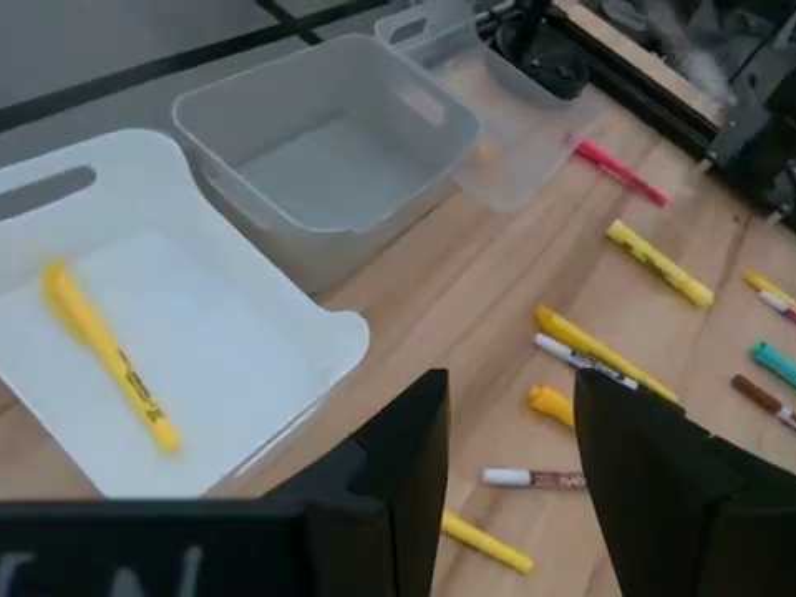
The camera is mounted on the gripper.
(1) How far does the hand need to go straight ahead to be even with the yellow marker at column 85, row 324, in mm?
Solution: 185 millimetres
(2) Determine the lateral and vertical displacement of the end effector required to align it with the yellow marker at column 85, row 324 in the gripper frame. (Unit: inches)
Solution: left by 9.0 inches, down by 2.4 inches
